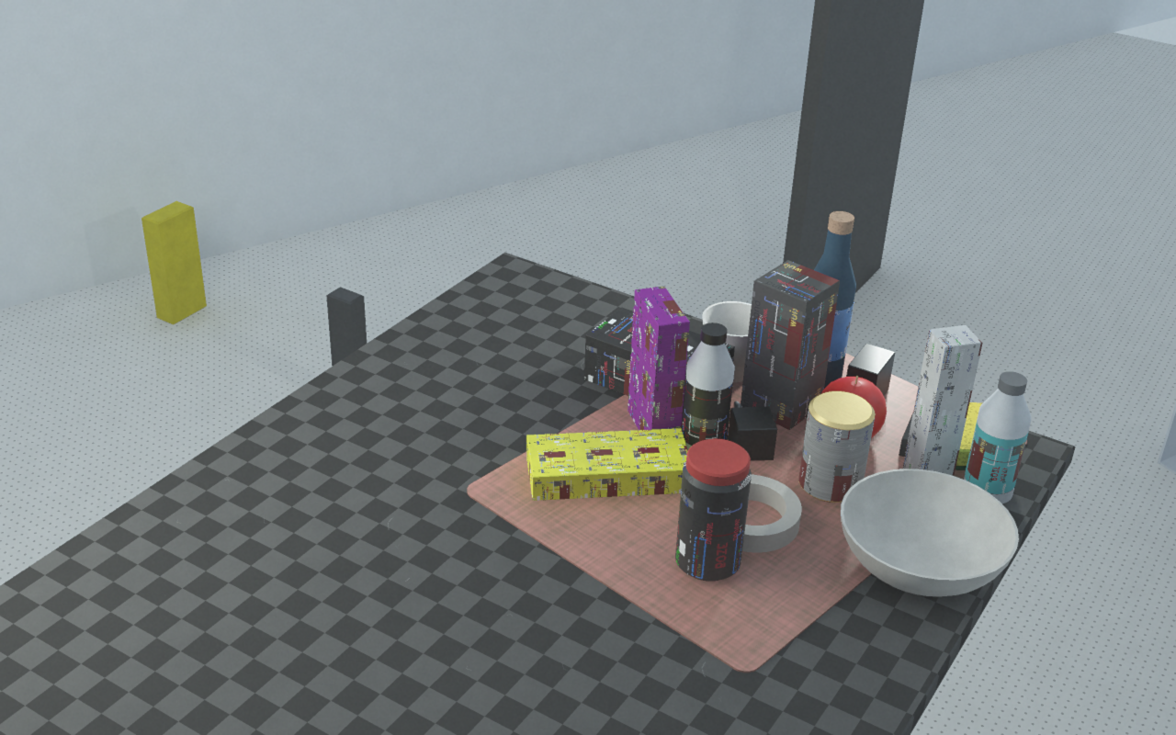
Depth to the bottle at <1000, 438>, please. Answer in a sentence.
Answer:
I'd estimate 1.57 meters.
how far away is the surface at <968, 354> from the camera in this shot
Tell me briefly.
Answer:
Somewhere near 1.55 meters.
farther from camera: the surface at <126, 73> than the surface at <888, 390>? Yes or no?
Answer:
yes
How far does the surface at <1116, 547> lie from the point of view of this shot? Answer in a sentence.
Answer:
The camera is 2.91 meters from the surface at <1116, 547>.
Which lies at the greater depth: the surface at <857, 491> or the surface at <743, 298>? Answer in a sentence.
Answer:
The surface at <743, 298> is the more distant one.
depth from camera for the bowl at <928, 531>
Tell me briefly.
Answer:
Around 1.56 meters.
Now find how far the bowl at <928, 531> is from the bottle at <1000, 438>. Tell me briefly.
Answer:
About 0.13 meters apart.
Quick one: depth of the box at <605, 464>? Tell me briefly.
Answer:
Around 1.60 meters.
